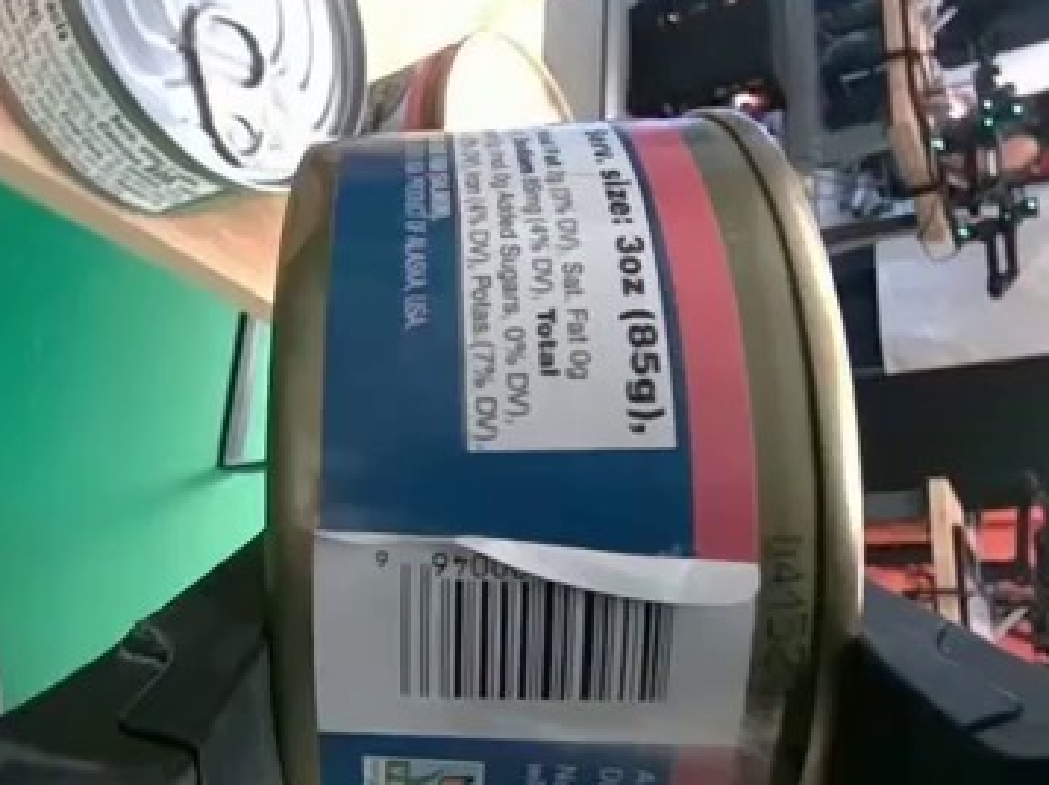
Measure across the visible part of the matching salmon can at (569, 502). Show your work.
Real size ≈ 4.8 cm
Edge pixels: (271, 502), (859, 502)
Size in the image = 859 - 271 = 588 px
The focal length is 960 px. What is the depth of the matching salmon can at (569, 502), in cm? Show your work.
Depth = focal length × real size / size in the image = 960 × 4.8 / 588 = 7.8 cm
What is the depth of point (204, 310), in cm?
42.3
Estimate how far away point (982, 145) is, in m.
3.023
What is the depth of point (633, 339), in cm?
7.9
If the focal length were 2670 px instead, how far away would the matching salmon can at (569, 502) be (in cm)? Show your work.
Depth = focal length × real size / size in the image = 2670 × 4.8 / 588 = 21.8 cm
